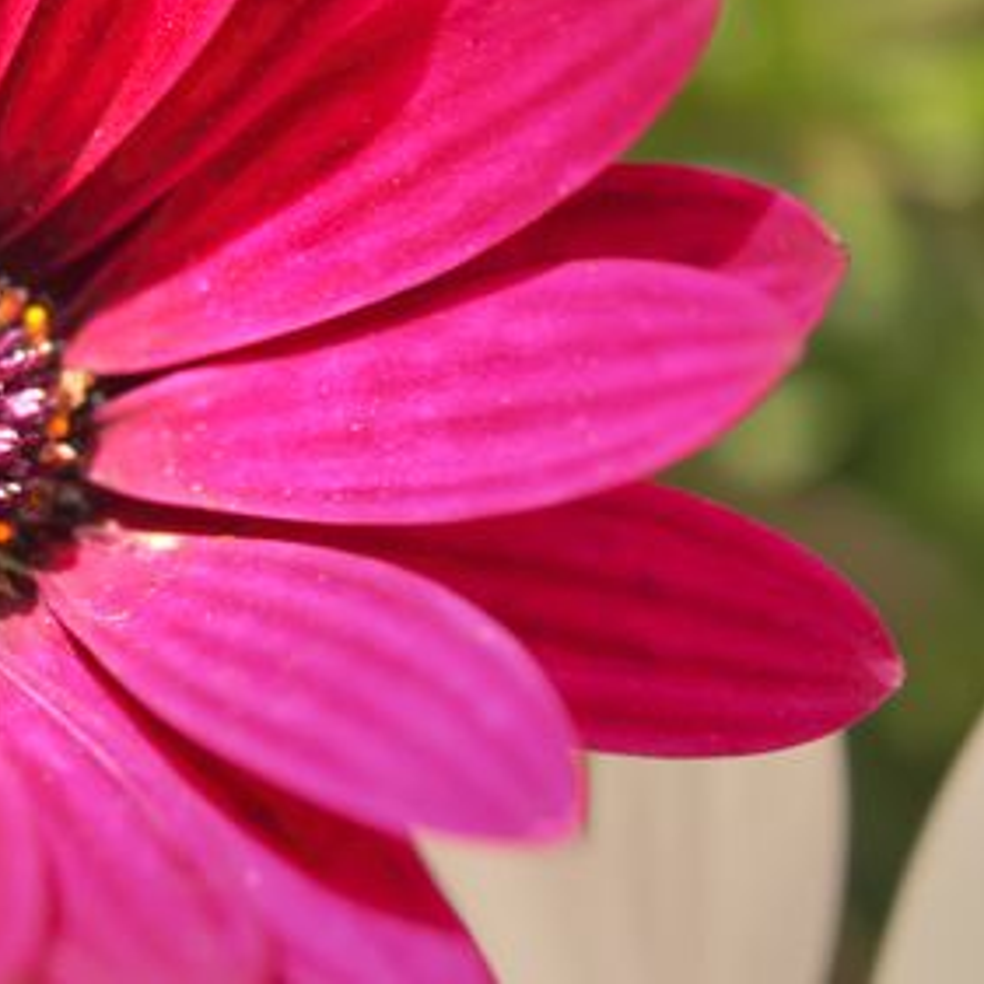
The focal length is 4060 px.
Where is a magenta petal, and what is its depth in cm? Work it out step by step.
Location: (456, 400)
Edge pixels: (92, 470), (800, 337)
Size in the image = √((800 − 92)² + (470 − 337)²) = 720 px
Real size ≈ 2.1 cm
Distance from the camera = focal length × real size ÷ size in the image = 4060 × 2.1 ÷ 720 = 11.8 cm
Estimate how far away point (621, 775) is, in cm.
12.8
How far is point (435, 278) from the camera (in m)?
0.122
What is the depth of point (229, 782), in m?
0.116
